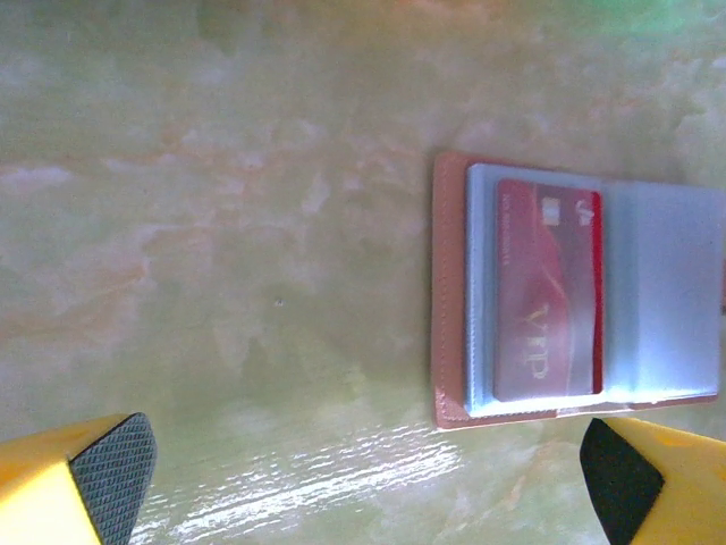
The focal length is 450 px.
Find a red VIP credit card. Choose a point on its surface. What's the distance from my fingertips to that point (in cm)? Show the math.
Where the fingertips would meet: pixel (368, 411), depth: about 9.5 cm
Red VIP credit card: pixel (548, 224), depth: about 17.9 cm
Ahead = object depth - fingertip depth = 17.9 - 9.5 = 8.4 cm
Right of the fingertips: about 7.3 cm
Down from the fingertips: about -4.9 cm
Distance = sqrt(ahead^2 + right^2 + down^2) = sqrt(8.4^2 + 7.3^2 + (-4.9)^2) = 12.2 cm
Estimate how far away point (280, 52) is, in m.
0.155
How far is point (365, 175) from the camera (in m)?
0.164
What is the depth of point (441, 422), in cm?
16.4
